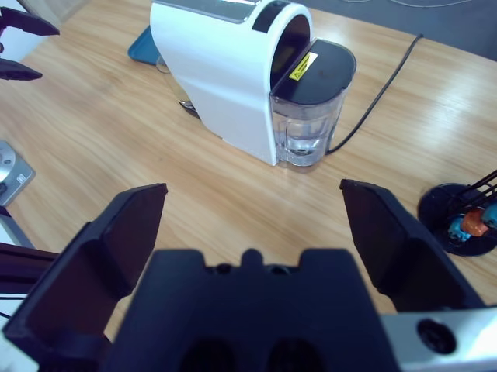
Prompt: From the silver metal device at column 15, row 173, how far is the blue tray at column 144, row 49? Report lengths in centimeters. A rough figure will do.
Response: 43 centimeters

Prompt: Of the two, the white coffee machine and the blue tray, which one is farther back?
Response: the blue tray

